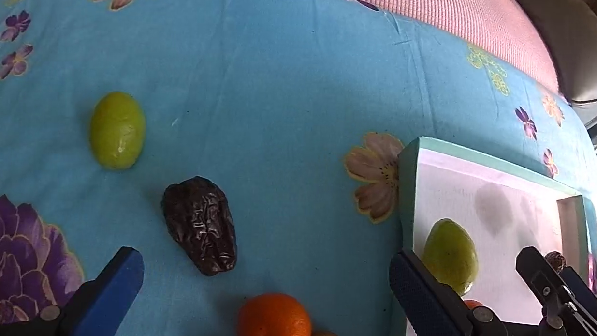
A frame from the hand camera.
The longest measurement of the dark red wrinkled fruit located at column 195, row 209 is around 5.3cm.
The real width of the dark red wrinkled fruit located at column 195, row 209 is roughly 3.4cm.
The depth at the dark red wrinkled fruit located at column 195, row 209 is 14.8cm.
